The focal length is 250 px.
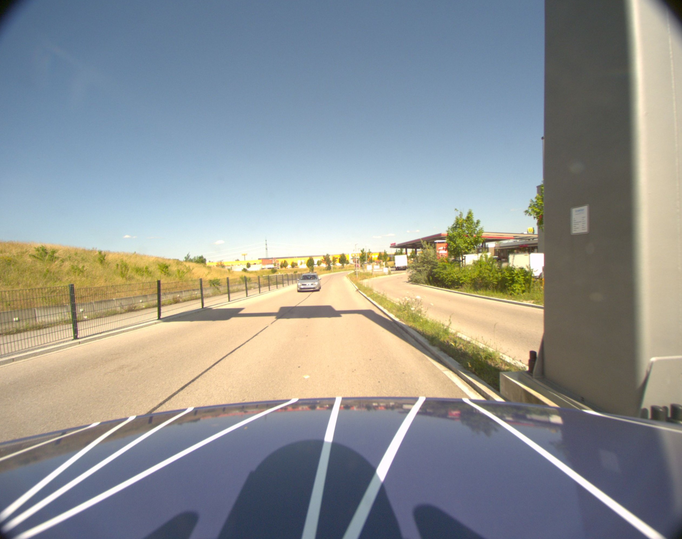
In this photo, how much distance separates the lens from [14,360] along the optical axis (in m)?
4.90

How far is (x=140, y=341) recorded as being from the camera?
6443mm

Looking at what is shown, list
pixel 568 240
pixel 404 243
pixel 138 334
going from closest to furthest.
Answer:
pixel 568 240 → pixel 138 334 → pixel 404 243

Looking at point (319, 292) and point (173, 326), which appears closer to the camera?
point (173, 326)

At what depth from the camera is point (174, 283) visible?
74.9 ft

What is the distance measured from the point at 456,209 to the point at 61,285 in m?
25.5

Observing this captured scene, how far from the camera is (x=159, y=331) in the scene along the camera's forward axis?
7.44m

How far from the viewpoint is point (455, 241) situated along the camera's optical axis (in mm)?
16796

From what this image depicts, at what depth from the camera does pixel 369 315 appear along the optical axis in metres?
9.28

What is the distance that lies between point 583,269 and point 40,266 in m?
24.9

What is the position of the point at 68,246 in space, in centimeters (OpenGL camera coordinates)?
(-2769, 230, -2483)

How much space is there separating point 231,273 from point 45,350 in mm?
33096

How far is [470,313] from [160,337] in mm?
9706

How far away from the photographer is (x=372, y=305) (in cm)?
1176

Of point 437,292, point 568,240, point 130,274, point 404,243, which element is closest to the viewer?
point 568,240

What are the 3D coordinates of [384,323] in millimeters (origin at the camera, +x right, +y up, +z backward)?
(1351, -1706, -7804)

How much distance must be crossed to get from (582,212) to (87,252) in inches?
1351

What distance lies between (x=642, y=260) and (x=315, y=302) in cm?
1258

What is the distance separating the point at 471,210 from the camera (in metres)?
17.0

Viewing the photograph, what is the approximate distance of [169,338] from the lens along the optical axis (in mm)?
6675

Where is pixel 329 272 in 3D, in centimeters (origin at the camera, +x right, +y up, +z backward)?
(-348, -99, -7284)

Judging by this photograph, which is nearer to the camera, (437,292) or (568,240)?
(568,240)

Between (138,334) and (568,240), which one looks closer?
(568,240)
